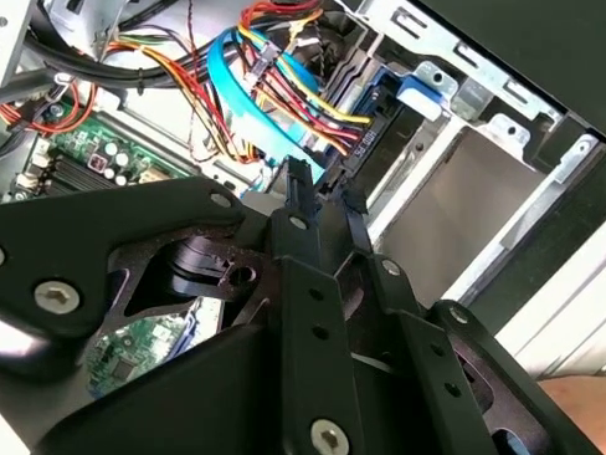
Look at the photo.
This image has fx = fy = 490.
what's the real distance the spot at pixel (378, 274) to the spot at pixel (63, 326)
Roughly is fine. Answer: 8 cm or so.
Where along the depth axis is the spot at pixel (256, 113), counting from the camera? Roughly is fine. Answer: Its depth is about 16 cm.
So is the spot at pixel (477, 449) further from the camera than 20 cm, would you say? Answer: No
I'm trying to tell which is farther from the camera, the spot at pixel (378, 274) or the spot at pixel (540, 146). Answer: That's the spot at pixel (540, 146).
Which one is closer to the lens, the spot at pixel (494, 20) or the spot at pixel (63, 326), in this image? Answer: The spot at pixel (63, 326) is in front.
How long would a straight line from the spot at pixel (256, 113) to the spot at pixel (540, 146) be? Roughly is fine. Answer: 11 cm
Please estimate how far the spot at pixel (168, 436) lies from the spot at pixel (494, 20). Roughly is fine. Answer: 16 cm
